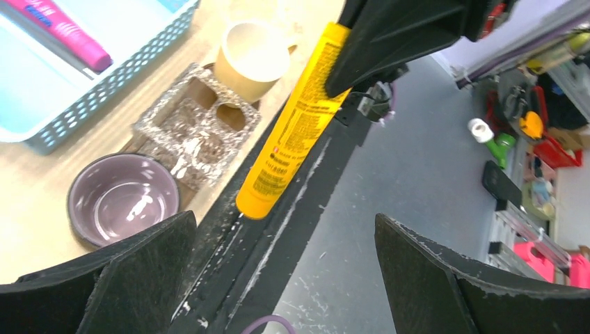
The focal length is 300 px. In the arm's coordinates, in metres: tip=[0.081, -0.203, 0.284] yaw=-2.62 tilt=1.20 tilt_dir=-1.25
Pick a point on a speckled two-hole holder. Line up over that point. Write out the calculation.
Speckled two-hole holder: pixel (198, 121)
Going straight down, the gripper lands at: (194, 246)
Offset right in the picture ≈ -0.024 m
Offset up in the picture ≈ 0.125 m
Picture right, in the arm's axes = (cos(yaw), sin(yaw)) = (cos(-2.62), sin(-2.62)) = (-0.867, -0.498)
Picture up, in the arm's axes = (-sin(yaw), cos(yaw)) = (0.498, -0.867)
Move = offset right × picture right + offset up × picture up = -0.024 × (-0.867, -0.498) + 0.125 × (0.498, -0.867) = (0.083, -0.096) m
Goal = tip + move = (0.081, -0.203) + (0.083, -0.096) = (0.164, -0.299) m
Length of the move = √(0.083² + (-0.096)²) = 0.127 m
Already lined up (within 0.02 m)? 0.127 ≥ 0.02, so no
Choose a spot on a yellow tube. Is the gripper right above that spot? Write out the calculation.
Yellow tube: pixel (293, 133)
Going straight down, the gripper lands at: (194, 246)
Offset right in the picture ≈ 0.013 m
Offset up in the picture ≈ 0.055 m
Picture right, in the arm's axes = (cos(yaw), sin(yaw)) = (cos(-2.62), sin(-2.62)) = (-0.867, -0.498)
Picture up, in the arm's axes = (-sin(yaw), cos(yaw)) = (0.498, -0.867)
Move = offset right × picture right + offset up × picture up = 0.013 × (-0.867, -0.498) + 0.055 × (0.498, -0.867) = (0.016, -0.054) m
Goal = tip + move = (0.081, -0.203) + (0.016, -0.054) = (0.097, -0.257) m
Length of the move = √(0.016² + (-0.054)²) = 0.056 m
Lined up (within 0.02 m)? 0.056 ≥ 0.02, so no
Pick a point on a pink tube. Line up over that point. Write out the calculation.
Pink tube: pixel (66, 32)
Going straight down, the gripper lands at: (194, 246)
Offset right in the picture ≈ -0.177 m
Offset up in the picture ≈ 0.239 m
Picture right, in the arm's axes = (cos(yaw), sin(yaw)) = (cos(-2.62), sin(-2.62)) = (-0.867, -0.498)
Picture up, in the arm's axes = (-sin(yaw), cos(yaw)) = (0.498, -0.867)
Move = offset right × picture right + offset up × picture up = -0.177 × (-0.867, -0.498) + 0.239 × (0.498, -0.867) = (0.272, -0.119) m
Goal = tip + move = (0.081, -0.203) + (0.272, -0.119) = (0.353, -0.322) m
Length of the move = √(0.272² + (-0.119)²) = 0.297 m
Already lined up (within 0.02 m)? 0.297 ≥ 0.02, so no
